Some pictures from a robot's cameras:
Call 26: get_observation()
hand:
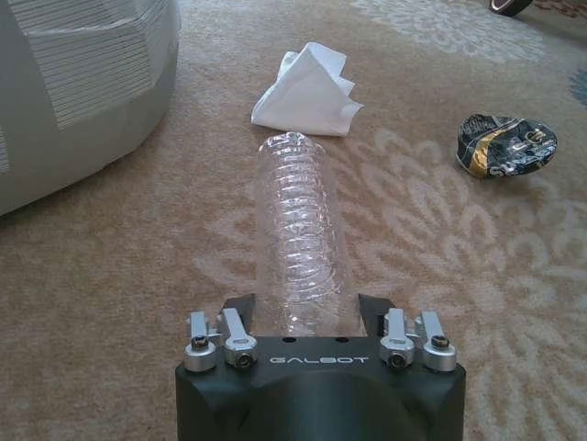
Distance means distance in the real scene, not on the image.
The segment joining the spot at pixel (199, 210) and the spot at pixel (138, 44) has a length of 134 millimetres.
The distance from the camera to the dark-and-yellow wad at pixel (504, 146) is 390 millimetres.
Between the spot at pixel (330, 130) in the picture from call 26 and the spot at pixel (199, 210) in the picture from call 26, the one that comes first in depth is the spot at pixel (199, 210) in the picture from call 26.
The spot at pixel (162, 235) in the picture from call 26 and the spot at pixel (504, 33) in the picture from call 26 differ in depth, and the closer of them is the spot at pixel (162, 235) in the picture from call 26.
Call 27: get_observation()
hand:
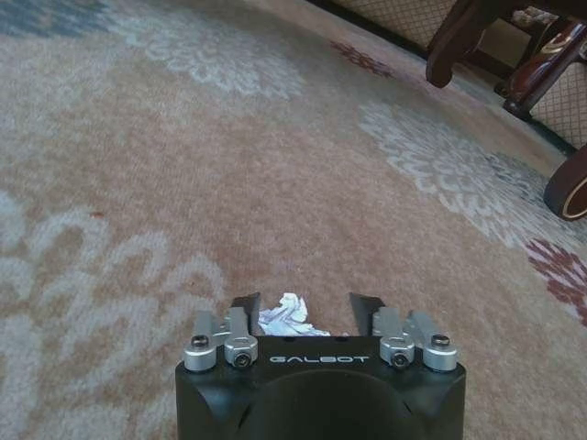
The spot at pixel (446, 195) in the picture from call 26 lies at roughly 367 millimetres from the camera.
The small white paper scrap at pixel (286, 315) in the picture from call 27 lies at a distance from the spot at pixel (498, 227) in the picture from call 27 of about 417 millimetres.
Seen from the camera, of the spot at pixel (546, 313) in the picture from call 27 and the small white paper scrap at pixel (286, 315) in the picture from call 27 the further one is the spot at pixel (546, 313) in the picture from call 27.
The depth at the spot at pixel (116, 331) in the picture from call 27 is 191 millimetres.
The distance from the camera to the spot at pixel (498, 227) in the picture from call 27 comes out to 515 millimetres.
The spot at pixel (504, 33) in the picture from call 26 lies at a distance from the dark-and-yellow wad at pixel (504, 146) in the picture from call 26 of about 555 millimetres.
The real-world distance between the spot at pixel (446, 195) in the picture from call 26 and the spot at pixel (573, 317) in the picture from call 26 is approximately 148 millimetres.
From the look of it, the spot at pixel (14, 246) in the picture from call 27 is 201 millimetres from the camera.
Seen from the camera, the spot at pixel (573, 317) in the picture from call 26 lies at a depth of 286 millimetres.
